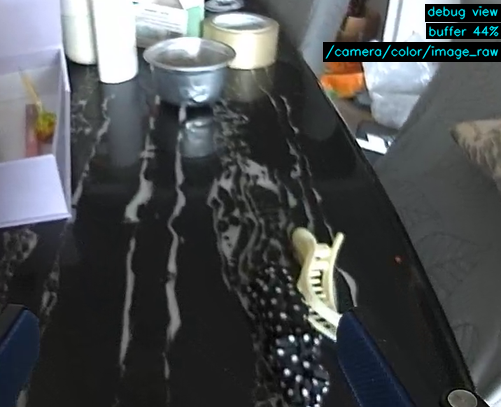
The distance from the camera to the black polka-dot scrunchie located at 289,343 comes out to 22.1 cm.
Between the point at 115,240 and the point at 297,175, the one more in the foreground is the point at 115,240.
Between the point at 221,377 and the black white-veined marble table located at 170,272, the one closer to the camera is the point at 221,377.
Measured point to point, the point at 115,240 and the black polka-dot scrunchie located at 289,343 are 15.0 cm apart.
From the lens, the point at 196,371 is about 23.0 cm away.
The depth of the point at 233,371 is 23.2 cm.
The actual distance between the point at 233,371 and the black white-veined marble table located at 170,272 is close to 8.3 cm.
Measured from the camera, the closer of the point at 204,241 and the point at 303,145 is the point at 204,241.
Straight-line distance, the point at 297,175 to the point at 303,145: 4.8 cm.
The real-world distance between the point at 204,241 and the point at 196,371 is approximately 10.3 cm.
